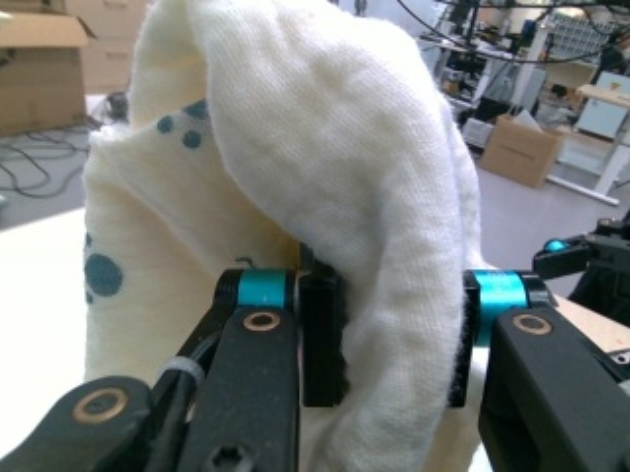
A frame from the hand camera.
I need to know if the point at (392, 402) is closer than 160 mm to the camera. (yes/no)
yes
I need to know if the point at (10, 388) is closer than 500 mm to the camera. (yes/no)
yes
I need to know if the point at (195, 242) is closer than 200 mm to the camera. (yes/no)
yes
I need to know if the point at (510, 203) is closer than 1000 mm to the camera. (yes/no)
no
I need to know if the point at (497, 122) is closer than 4000 mm to the camera. (yes/no)
yes
I need to know if the point at (449, 52) is closer than 7000 mm to the camera. (yes/no)
yes
